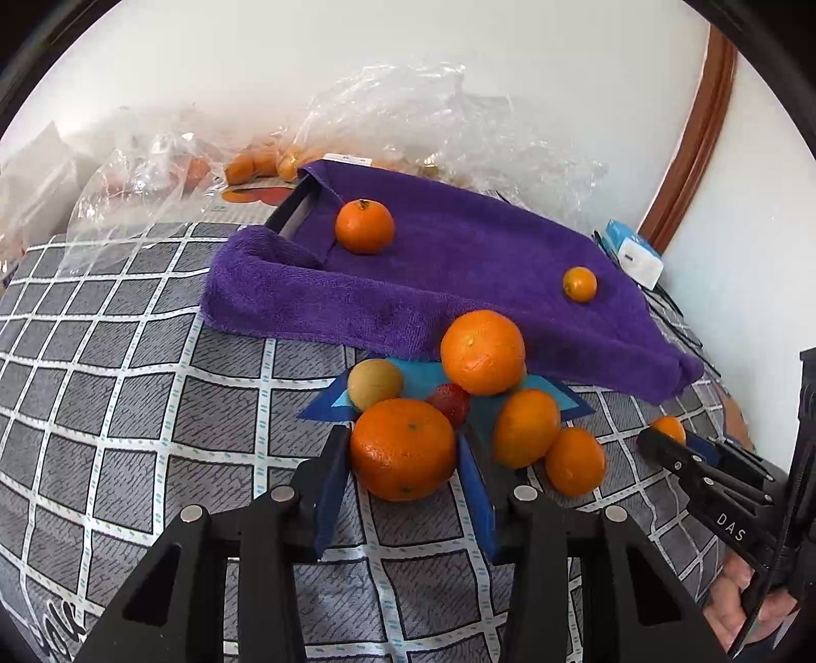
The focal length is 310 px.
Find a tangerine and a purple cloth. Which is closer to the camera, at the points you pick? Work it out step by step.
Tangerine: at (403, 442), depth ~ 10.0 cm
Purple cloth: at (463, 252), depth ~ 25.8 cm
Depths: 10.0 < 25.8
Answer: tangerine
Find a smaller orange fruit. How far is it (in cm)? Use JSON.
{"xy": [579, 279], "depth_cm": 24.5}
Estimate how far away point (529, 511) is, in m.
0.07
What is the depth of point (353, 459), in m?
0.10
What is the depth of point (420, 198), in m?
0.29
